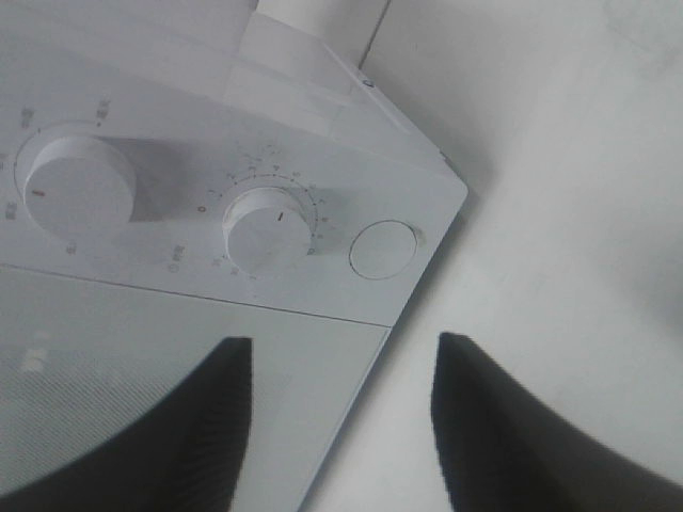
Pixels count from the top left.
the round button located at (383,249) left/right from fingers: 2.3 cm to the right
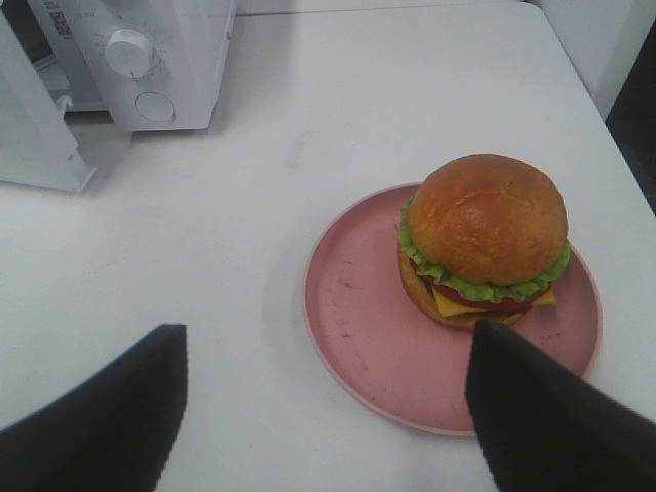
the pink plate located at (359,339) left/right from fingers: 2.7 cm to the right
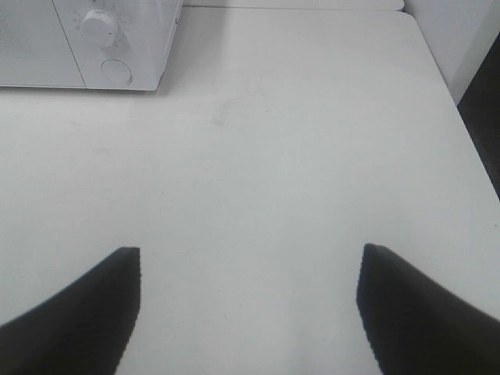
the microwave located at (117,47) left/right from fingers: 14.5 cm to the left
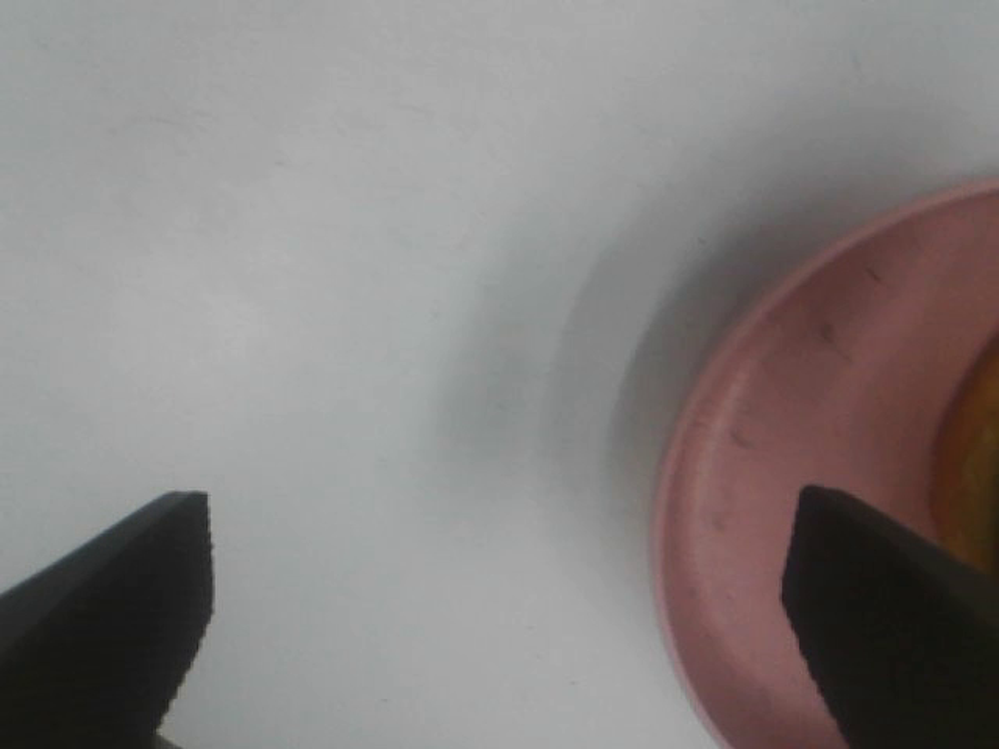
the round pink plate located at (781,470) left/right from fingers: 8.3 cm to the right
